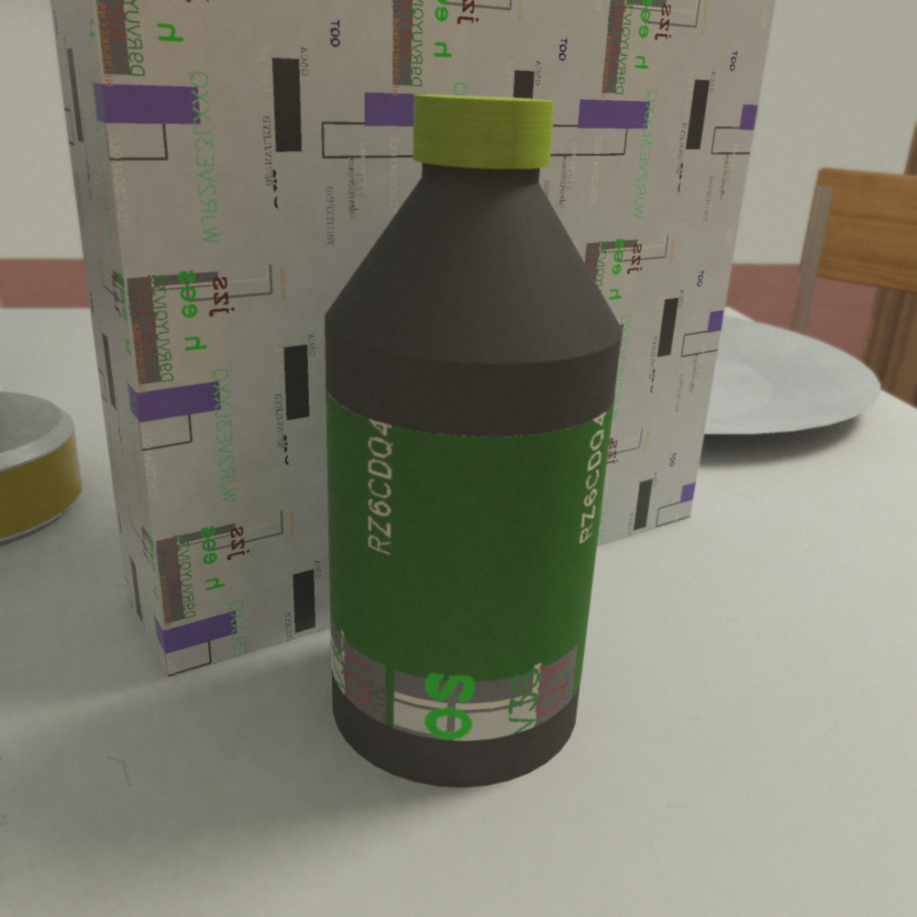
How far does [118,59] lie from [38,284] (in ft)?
14.38

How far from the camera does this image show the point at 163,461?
0.747 ft

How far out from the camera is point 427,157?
18.3cm

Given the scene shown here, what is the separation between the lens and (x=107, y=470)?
379 millimetres

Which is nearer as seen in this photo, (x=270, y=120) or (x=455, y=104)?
(x=455, y=104)

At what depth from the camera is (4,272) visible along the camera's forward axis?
4275 millimetres

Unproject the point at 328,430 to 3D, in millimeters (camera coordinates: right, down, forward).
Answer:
(-30, -7, 206)

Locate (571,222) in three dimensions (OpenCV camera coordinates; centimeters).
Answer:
(3.5, -7.3, 27.2)

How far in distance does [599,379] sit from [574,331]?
0.01 meters

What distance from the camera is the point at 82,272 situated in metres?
4.35

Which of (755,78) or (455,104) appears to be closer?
(455,104)

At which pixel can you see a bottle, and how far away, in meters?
[466, 459], 0.183 meters

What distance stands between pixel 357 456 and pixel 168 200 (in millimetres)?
76

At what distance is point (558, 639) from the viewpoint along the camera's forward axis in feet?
0.69

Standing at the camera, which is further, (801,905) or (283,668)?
(283,668)

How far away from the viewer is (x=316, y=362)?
24.1 cm

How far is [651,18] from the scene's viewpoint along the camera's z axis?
260 millimetres

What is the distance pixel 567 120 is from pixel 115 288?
13.6 centimetres
